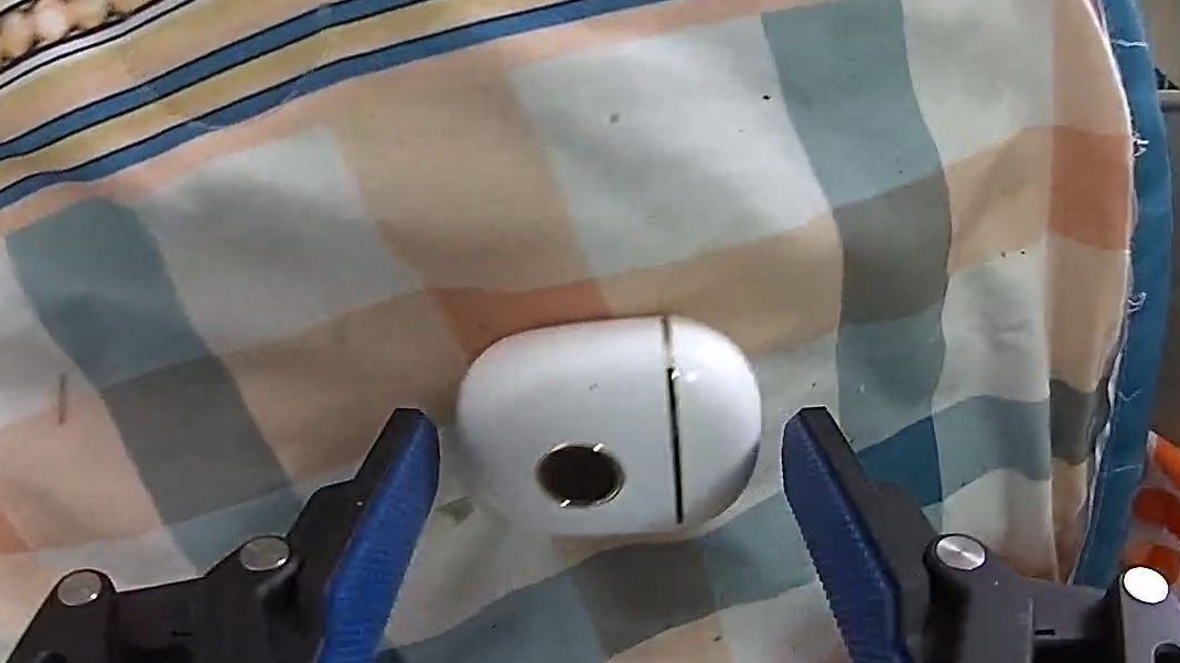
Prompt: From this photo, how wide is the white case seen at <609, 442>, in centimeters? A rough figure will do. Tell me briefly.
Response: Best guess: 5 centimetres.

Prompt: distance from camera to the white case seen at <609, 442>, in centimeters? A rough figure will do. Tell me briefly.
Response: About 10 centimetres from the camera.

